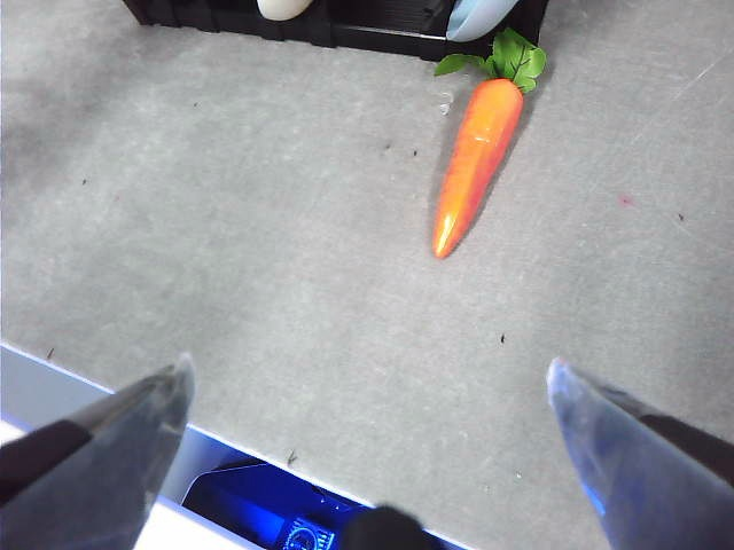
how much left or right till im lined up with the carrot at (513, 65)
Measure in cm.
right by 10.5 centimeters
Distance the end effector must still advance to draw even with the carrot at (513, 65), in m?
0.308 meters
